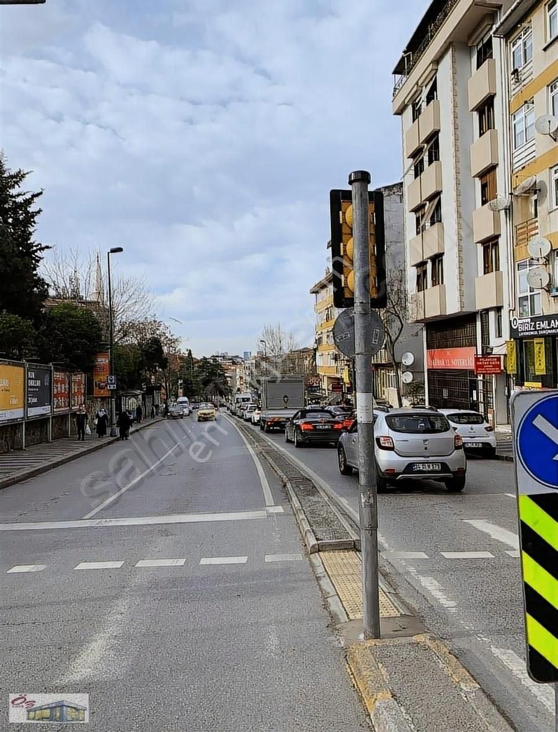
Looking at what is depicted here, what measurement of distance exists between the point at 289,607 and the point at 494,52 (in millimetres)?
28903

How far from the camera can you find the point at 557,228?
24.4 metres

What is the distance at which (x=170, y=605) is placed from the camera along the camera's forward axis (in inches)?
257

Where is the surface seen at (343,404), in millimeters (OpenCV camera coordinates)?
(5032, 2990, 55781)

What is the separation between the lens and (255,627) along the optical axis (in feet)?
19.3

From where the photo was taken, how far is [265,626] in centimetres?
588

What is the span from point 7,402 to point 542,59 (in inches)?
868

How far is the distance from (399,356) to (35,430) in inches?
1302

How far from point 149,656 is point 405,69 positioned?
133 ft

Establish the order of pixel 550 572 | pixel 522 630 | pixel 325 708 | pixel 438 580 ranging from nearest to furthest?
pixel 550 572, pixel 325 708, pixel 522 630, pixel 438 580

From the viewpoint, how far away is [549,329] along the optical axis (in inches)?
961

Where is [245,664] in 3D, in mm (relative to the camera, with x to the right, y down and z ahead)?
(-238, 2105, 5016)

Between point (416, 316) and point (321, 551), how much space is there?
3146 centimetres

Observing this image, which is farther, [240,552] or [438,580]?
[240,552]

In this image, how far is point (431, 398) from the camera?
3972 centimetres

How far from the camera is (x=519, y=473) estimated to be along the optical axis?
333 cm

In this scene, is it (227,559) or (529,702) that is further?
(227,559)

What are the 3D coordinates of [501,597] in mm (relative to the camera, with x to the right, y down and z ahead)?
(2045, 2125, 6527)

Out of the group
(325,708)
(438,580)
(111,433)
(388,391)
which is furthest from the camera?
(388,391)

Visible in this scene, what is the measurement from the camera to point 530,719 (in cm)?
405

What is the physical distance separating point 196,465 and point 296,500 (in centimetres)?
952

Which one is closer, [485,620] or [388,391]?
[485,620]

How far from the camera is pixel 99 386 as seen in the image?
1757 inches
